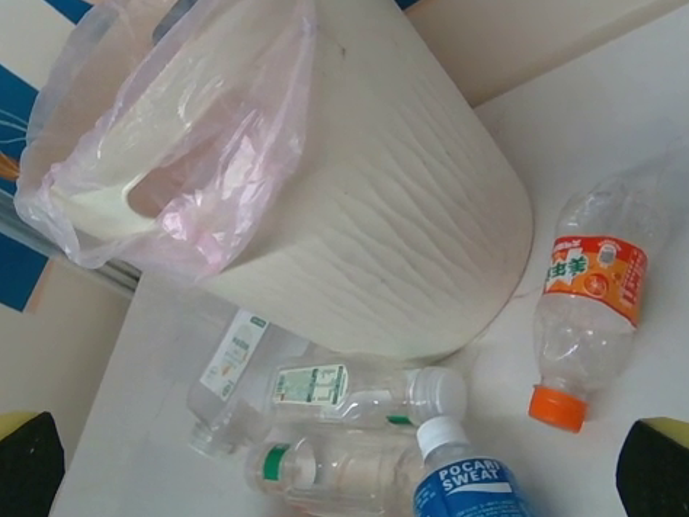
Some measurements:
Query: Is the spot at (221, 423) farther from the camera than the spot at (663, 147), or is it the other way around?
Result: the spot at (221, 423)
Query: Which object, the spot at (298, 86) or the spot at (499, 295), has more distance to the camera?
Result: the spot at (499, 295)
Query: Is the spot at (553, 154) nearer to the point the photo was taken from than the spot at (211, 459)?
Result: yep
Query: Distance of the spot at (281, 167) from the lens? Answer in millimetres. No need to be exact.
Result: 272 millimeters
